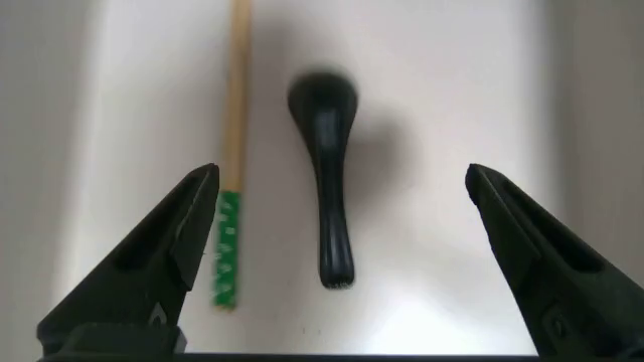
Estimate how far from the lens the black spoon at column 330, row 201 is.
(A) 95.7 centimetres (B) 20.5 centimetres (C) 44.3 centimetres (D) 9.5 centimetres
B

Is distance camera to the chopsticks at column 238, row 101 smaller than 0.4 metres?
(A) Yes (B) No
A

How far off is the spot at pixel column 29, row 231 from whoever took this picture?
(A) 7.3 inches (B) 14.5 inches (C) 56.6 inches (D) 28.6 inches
A

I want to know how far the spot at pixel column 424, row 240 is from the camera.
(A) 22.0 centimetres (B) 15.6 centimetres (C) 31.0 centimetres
A

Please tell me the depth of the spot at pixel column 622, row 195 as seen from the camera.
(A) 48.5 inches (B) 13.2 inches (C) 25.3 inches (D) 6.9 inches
D

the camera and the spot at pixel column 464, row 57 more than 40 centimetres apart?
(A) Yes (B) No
B

